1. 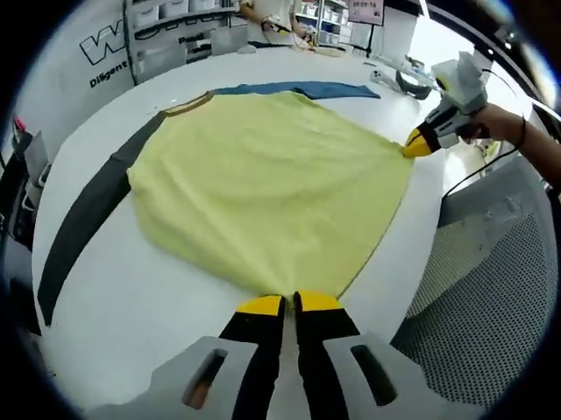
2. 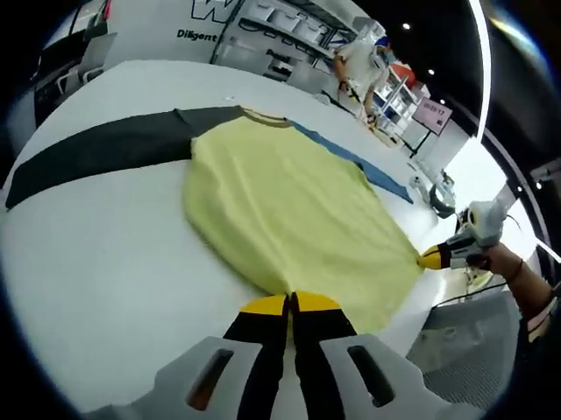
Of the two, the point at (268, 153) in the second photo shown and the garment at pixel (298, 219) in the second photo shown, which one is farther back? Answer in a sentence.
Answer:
The point at (268, 153) in the second photo shown is the farther one.
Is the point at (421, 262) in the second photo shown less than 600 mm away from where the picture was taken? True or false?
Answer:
true
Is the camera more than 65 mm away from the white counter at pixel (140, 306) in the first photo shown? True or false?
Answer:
true
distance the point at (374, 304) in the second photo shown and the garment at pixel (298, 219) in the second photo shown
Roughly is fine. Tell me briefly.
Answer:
Estimated: 131 mm.
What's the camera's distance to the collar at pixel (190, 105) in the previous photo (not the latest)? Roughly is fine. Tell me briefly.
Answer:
297 mm from the camera.
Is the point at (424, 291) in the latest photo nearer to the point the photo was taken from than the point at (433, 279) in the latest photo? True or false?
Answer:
true
